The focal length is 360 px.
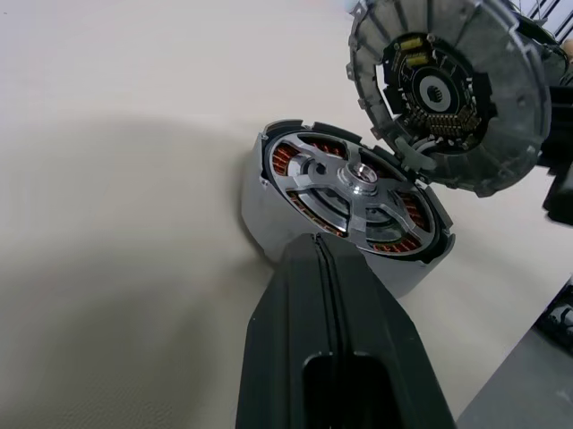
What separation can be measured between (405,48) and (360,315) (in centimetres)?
11.5

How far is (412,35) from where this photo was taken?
5.10 inches

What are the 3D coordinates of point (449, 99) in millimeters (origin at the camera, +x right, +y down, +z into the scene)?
(64, -46, 137)

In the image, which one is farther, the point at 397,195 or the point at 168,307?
the point at 397,195

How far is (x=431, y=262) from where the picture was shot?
0.143 m

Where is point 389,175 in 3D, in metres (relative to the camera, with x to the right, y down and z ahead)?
(0.054, -0.021, 0.183)

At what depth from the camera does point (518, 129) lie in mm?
120

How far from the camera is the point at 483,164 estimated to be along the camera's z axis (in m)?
0.140

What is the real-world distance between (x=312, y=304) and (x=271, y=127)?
11.8 centimetres

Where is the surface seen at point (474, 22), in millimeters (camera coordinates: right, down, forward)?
(59, -61, 110)

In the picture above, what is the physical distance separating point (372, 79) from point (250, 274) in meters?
0.102

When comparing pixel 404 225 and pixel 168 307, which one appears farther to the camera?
pixel 404 225

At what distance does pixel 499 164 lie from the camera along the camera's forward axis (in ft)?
0.439

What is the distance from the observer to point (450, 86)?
0.435 feet

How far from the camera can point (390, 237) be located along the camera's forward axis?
0.146 meters

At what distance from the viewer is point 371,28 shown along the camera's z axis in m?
0.139

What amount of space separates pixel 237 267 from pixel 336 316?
0.266 ft

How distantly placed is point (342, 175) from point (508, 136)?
0.067 m

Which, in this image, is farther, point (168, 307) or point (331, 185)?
point (331, 185)

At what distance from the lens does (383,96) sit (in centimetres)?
16.1

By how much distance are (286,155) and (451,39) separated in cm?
7.6
